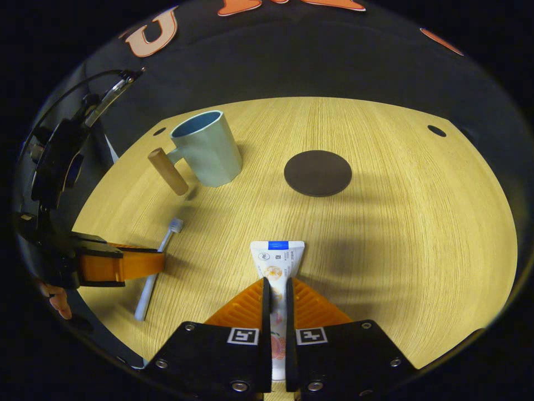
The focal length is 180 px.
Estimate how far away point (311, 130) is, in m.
0.348
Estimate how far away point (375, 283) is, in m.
0.164
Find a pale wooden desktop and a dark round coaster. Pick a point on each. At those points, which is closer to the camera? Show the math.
Pale wooden desktop: at (390, 223), depth ≈ 20.5 cm
Dark round coaster: at (317, 172), depth ≈ 27.1 cm
Depths: 20.5 < 27.1
Closer: pale wooden desktop
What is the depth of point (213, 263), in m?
0.211
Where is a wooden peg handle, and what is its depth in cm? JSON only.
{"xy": [168, 171], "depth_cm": 21.3}
